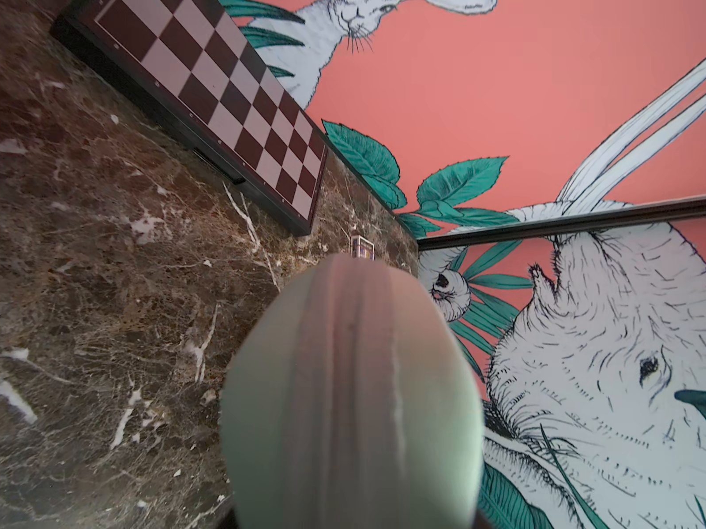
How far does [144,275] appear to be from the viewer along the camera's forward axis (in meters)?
0.251

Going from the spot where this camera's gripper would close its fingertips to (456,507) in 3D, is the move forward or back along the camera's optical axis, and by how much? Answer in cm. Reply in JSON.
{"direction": "back", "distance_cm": 3.6}

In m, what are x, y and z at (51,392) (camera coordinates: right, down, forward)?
(-0.203, 0.080, 0.196)

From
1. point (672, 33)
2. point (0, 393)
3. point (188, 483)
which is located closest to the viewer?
point (188, 483)

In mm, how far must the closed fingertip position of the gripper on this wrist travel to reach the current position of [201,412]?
252

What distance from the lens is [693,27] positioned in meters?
0.369

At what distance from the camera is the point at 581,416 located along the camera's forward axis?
67.9 centimetres

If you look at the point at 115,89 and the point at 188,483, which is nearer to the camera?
the point at 188,483

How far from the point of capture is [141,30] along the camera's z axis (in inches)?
9.22

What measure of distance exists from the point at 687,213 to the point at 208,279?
3.211 feet

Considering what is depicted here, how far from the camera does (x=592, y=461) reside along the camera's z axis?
0.650m

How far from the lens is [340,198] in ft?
1.773

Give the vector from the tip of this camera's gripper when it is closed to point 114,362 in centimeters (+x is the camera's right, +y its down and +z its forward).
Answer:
(-18.3, 2.3, 13.2)

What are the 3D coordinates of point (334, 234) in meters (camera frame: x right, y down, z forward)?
(-0.032, -0.049, 0.512)

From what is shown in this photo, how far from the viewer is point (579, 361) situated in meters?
0.708

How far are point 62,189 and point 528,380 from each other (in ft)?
2.943

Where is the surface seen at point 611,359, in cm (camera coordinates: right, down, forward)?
(57.7, 19.8, 68.2)

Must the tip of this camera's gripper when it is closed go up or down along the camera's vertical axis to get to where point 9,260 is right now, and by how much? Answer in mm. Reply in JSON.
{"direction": "up", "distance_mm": 50}

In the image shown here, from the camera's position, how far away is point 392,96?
47.7cm

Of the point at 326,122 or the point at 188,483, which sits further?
the point at 326,122

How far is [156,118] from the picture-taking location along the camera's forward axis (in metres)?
0.263

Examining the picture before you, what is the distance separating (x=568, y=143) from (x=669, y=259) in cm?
38.7

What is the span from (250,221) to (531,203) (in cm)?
69.6

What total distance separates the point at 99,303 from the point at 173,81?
186 millimetres

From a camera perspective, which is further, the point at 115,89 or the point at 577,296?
the point at 577,296

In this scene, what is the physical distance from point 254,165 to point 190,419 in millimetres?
248

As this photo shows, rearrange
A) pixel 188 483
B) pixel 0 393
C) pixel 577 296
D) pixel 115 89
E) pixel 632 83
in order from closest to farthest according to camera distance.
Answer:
pixel 188 483 < pixel 0 393 < pixel 115 89 < pixel 632 83 < pixel 577 296
